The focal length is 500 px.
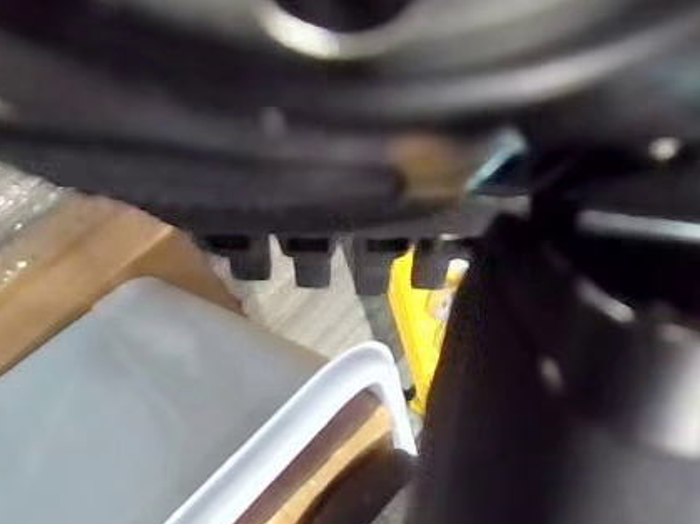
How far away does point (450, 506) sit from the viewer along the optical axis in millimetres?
58

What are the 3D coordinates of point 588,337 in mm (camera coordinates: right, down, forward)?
(23, 7, 47)

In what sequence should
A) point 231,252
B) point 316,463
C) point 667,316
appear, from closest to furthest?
point 667,316 → point 231,252 → point 316,463

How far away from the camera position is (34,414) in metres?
0.43

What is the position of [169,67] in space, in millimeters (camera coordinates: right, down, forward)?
(-17, -18, 49)

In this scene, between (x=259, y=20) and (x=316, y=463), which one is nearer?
(x=259, y=20)

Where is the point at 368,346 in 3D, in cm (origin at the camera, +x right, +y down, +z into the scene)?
(1.4, 6.5, 37.4)

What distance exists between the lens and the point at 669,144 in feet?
0.18

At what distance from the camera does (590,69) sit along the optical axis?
0.05 m

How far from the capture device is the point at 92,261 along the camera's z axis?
0.55 m

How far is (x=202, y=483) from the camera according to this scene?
0.32 meters

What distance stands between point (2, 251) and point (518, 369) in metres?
0.70

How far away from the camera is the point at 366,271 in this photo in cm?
12.3

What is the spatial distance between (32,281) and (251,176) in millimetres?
607

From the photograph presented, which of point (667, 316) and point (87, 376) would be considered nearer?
point (667, 316)

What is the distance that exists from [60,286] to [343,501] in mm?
391

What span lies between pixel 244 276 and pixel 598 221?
0.274ft

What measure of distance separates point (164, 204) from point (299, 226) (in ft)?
0.07

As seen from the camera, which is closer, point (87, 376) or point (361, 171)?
point (361, 171)

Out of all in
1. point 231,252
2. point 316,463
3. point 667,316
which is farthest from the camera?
point 316,463

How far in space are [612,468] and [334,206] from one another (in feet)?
0.14

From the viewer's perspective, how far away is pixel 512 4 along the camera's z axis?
46 mm

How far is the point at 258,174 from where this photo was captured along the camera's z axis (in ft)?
0.19
